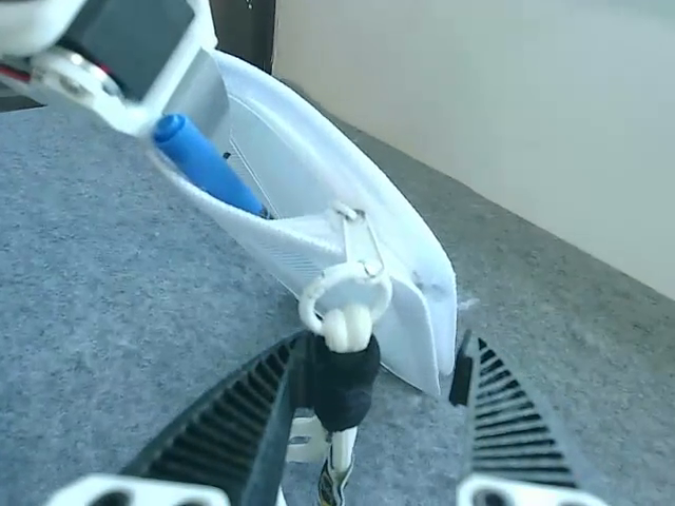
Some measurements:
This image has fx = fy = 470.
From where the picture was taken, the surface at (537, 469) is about 0.080 metres away.
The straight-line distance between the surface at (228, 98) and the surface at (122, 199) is 0.291 metres.
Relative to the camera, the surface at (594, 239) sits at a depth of 0.473 metres.
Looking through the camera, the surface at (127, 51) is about 0.118 metres away.
